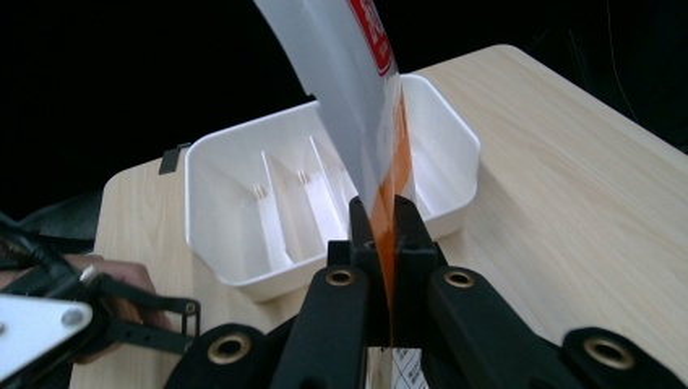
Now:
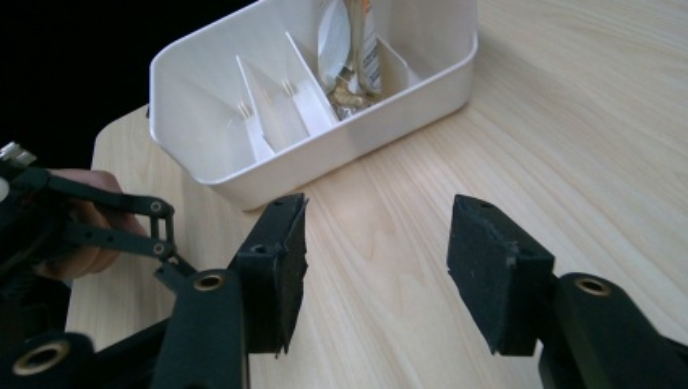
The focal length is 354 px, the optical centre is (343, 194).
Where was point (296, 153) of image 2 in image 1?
[311, 264]
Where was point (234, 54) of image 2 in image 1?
[260, 149]
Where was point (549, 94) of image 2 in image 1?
[529, 230]
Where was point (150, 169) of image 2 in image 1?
[160, 233]
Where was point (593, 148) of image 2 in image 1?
[561, 291]
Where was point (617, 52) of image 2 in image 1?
[586, 200]
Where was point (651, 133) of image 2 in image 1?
[607, 286]
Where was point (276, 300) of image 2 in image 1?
on the gripper
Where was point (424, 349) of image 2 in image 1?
out of view
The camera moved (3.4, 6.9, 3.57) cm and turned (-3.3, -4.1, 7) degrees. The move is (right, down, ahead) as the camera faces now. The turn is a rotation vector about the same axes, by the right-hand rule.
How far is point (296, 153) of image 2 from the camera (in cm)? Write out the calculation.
Same point in image 1: (311, 264)
Lens distortion: small
With the camera's turn undone = (311, 264) rotated by (3.3, 4.1, -7) degrees = (344, 245)
Disparity in y = 245 - 153 = 92 px
Pixels from centre = 245 - 194 = 51 px
Depth = (focal length · move down - pixels from centre · move ahead) / disparity = (354 · 6.9 - 51 · 3.57) / 92 = (2442.6 - 182.07) / 92 = 2260.53 / 92 = 24.6 cm
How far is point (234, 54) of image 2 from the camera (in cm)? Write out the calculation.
Same point in image 1: (260, 149)
Lens distortion: small
With the camera's turn undone = (260, 149) rotated by (3.3, 4.1, -7) degrees = (280, 138)
Disparity in y = 138 - 54 = 84 px
Pixels from centre = 138 - 194 = -56 px
Depth = (focal length · move down - pixels from centre · move ahead) / disparity = (354 · 6.9 - (-56) · 3.57) / 84 = (2442.6 - (-199.92)) / 84 = 2642.52 / 84 = 31.5 cm
